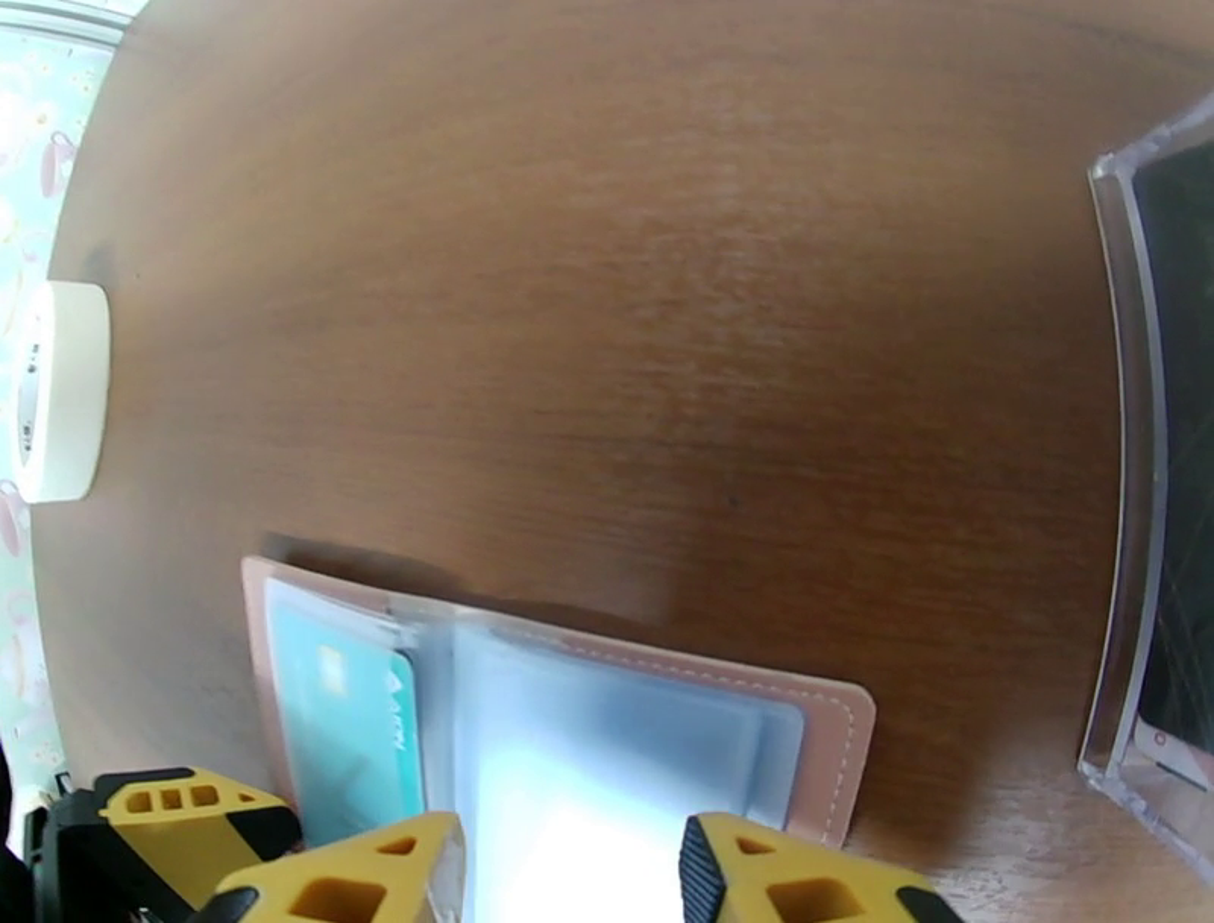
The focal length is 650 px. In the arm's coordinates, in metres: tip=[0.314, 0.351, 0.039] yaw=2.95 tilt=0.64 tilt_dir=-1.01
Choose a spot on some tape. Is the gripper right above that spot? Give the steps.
Tape: at (69, 331)
Spot straight below the gripper: (669, 762)
Offset right in the picture ≈ -0.265 m
Offset up in the picture ≈ 0.127 m
Picture right, in the arm's axes = (cos(yaw), sin(yaw)) = (cos(2.95), sin(2.95)) = (-0.982, 0.190)
Picture up, in the arm's axes = (-sin(yaw), cos(yaw)) = (-0.190, -0.982)
Move = offset right · picture right + offset up · picture up = -0.265 · (-0.982, 0.190) + 0.127 · (-0.190, -0.982) = (0.236, -0.175) m
New position = tip + move = (0.314, 0.351) + (0.236, -0.175) = (0.550, 0.176) m
Length of the move = √(0.236² + (-0.175)²) = 0.294 m
Lined up (within 0.02 m)? 0.294 ≥ 0.02, so no
